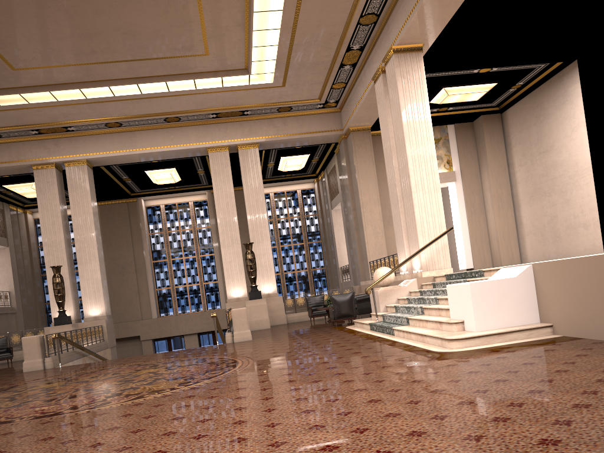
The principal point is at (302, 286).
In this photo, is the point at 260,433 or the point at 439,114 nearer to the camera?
the point at 260,433

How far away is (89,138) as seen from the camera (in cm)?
1731

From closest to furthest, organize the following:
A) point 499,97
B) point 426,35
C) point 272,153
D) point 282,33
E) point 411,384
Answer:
point 411,384
point 426,35
point 282,33
point 499,97
point 272,153

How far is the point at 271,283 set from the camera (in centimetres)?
1803

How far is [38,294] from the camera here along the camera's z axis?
77.4 ft

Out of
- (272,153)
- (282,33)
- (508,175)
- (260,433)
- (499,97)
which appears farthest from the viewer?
(272,153)

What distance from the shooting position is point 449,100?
636 inches

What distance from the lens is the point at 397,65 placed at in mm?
12042

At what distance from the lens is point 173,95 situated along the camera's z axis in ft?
50.9

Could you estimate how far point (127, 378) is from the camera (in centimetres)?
824

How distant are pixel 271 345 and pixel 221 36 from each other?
773 cm

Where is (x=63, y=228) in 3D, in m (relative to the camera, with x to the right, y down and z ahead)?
(-7.98, -1.93, 17.43)

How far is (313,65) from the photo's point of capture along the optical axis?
1471cm

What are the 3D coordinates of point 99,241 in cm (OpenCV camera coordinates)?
(-695, -153, 1787)

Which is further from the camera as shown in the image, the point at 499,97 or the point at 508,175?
the point at 508,175

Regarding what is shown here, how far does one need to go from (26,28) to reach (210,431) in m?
11.1

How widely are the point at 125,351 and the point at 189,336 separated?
307 centimetres

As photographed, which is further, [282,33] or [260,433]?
[282,33]

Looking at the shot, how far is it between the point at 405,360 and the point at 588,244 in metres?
11.1

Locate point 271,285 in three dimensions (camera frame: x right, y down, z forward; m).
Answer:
(-1.07, -0.03, 18.03)

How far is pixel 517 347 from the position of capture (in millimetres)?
6223

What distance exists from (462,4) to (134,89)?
29.6 feet

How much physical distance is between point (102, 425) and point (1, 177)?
17.2 m
